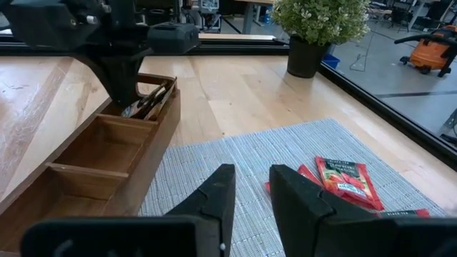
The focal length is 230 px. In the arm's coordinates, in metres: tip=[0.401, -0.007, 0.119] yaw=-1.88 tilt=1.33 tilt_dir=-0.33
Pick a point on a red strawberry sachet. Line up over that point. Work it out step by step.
Red strawberry sachet: at (346, 180)
Going straight down, the gripper lands: below the picture
Gap right in the picture ≈ 0.139 m
Gap up in the picture ≈ 0.111 m
Picture right, in the arm's axes = (cos(yaw), sin(yaw)) = (cos(-1.88), sin(-1.88)) = (-0.304, -0.953)
Picture up, in the arm's axes = (-sin(yaw), cos(yaw)) = (0.953, -0.304)
Move = gap right * picture right + gap up * picture up = 0.139 * (-0.304, -0.953) + 0.111 * (0.953, -0.304) = (0.064, -0.166) m
New position = tip + move = (0.401, -0.007) + (0.064, -0.166) = (0.465, -0.173) m
Distance to move = sqrt(0.064^2 + (-0.166)^2) = 0.178 m
Already lined up (within 0.02 m)? 0.178 >= 0.02, so no
